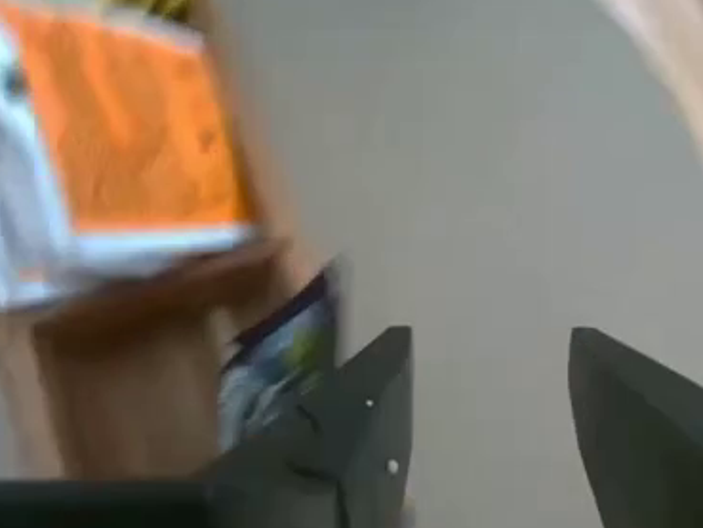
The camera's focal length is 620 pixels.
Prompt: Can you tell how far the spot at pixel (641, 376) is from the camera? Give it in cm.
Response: In this image, the depth of the spot at pixel (641, 376) is roughly 7.9 centimetres.

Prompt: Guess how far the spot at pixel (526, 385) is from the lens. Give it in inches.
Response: The spot at pixel (526, 385) has a depth from the camera of 9.1 inches.

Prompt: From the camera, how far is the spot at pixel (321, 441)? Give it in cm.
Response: Looking through the camera, the spot at pixel (321, 441) is about 6.6 centimetres away.

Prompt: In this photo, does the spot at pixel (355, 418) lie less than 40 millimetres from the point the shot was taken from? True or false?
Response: false

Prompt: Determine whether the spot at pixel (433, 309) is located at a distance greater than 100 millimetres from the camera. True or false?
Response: true

